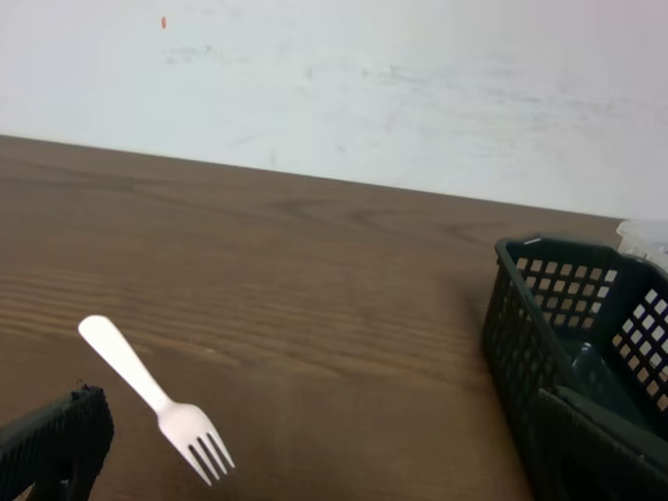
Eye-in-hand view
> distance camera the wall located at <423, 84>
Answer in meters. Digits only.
0.540
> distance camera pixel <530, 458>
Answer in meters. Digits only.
0.270
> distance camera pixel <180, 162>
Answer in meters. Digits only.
0.591
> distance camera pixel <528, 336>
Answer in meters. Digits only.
0.275
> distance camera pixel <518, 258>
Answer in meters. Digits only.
0.341
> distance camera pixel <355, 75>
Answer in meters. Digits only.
0.535
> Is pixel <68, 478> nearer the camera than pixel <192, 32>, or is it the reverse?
pixel <68, 478>
